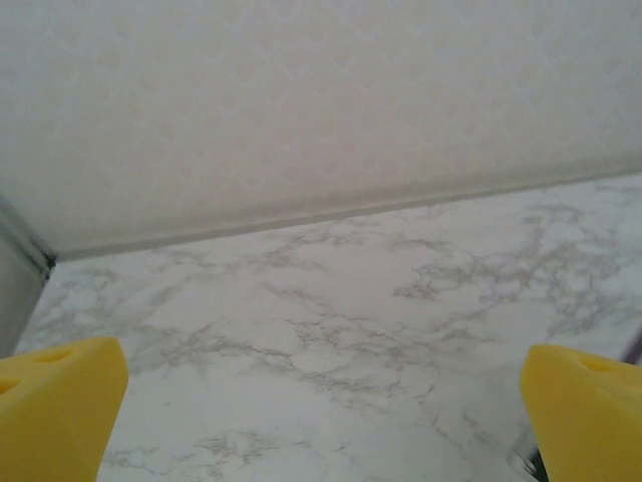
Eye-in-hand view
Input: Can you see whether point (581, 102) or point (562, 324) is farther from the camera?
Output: I think point (581, 102).
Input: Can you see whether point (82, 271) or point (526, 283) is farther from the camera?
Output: I think point (82, 271).
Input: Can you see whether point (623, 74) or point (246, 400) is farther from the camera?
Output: I think point (623, 74).
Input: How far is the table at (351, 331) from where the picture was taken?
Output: Somewhere near 52.4cm.
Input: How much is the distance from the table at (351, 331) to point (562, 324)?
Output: I get 26.9cm.
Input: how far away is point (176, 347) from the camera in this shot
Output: The camera is 53.7cm from point (176, 347).
